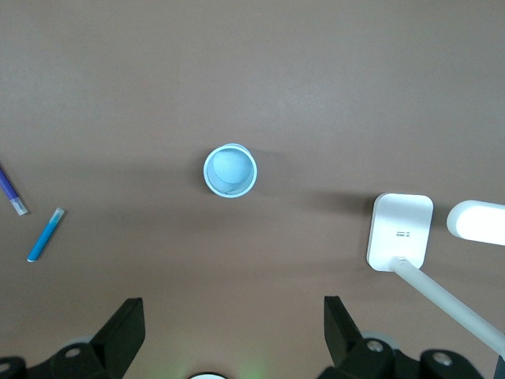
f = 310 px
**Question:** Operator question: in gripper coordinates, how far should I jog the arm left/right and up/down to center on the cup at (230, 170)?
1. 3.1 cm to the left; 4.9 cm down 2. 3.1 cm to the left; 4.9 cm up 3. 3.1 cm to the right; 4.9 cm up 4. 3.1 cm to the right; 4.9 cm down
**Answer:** 2.

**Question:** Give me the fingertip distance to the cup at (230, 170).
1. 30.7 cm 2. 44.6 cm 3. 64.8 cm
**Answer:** 2.

